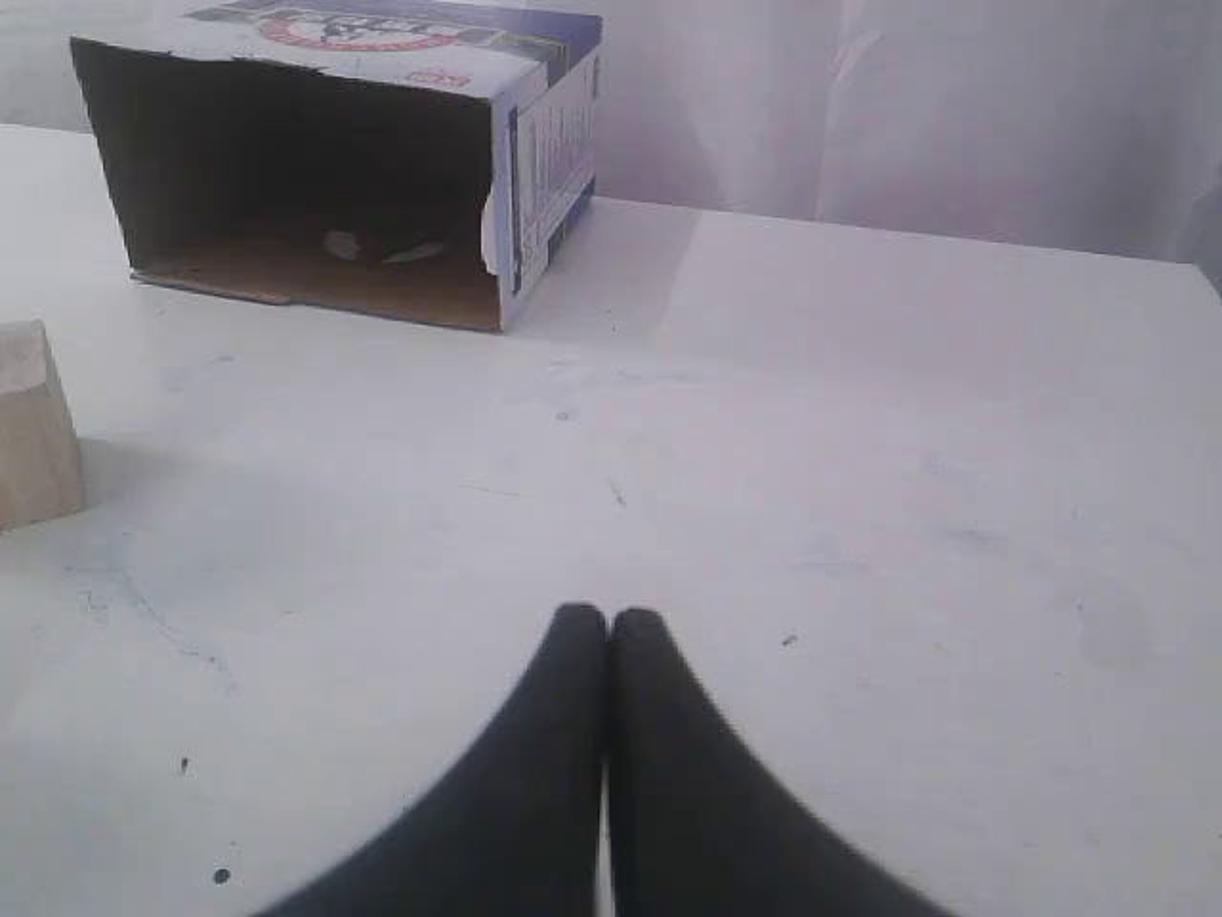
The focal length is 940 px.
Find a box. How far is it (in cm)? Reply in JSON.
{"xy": [342, 165], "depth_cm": 70.4}
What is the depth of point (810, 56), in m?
0.721
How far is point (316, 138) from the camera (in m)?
0.687
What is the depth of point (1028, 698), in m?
0.338
